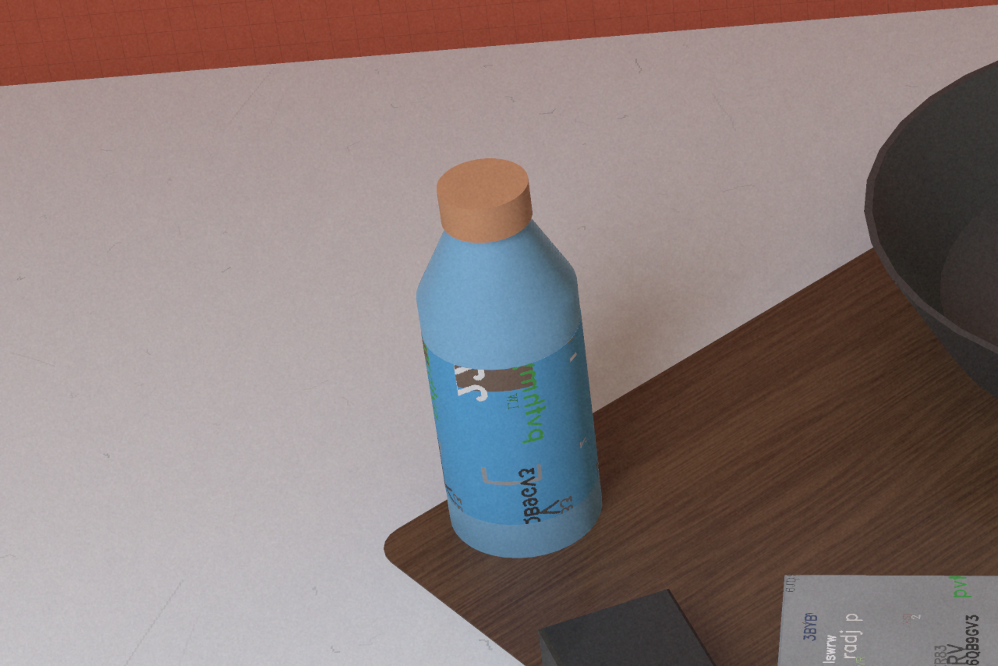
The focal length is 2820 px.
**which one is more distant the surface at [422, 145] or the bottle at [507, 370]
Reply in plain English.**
The surface at [422, 145], it's more distant.

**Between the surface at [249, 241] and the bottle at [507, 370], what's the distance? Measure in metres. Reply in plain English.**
Around 0.255 meters.

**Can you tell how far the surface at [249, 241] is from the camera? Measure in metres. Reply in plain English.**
Depth: 1.151 meters.

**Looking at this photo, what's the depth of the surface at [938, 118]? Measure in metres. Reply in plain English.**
The camera is 1.094 meters from the surface at [938, 118].

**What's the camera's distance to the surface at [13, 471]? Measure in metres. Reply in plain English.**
I'd estimate 1.043 meters.

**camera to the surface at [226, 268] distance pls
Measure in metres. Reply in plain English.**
About 1.136 meters.

